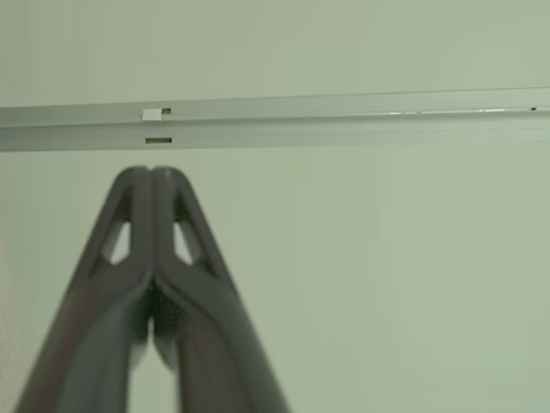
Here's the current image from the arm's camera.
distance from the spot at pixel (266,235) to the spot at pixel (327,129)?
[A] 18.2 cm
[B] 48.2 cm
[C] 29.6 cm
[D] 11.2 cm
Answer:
A
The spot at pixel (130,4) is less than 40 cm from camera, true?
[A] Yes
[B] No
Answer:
B
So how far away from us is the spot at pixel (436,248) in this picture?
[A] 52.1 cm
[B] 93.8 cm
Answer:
B
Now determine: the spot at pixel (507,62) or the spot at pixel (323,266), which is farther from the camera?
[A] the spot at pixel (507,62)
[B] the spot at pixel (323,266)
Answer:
B
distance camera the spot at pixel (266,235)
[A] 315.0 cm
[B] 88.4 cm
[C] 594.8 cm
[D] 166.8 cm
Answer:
B
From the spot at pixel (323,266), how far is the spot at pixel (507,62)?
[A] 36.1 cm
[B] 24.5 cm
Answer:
A
